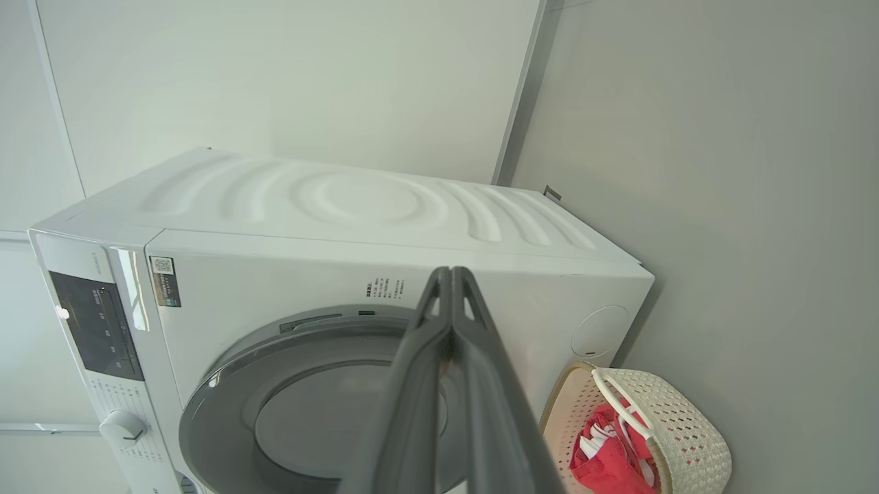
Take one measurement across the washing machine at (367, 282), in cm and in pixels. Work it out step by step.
Real size ≈ 79.5 cm
Endpoints: (84, 384), (567, 212)
Size in pixels = √((567 - 84)² + (384 - 212)²) = 513 px
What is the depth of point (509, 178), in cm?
100.0
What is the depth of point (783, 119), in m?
0.388
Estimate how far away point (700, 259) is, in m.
0.479
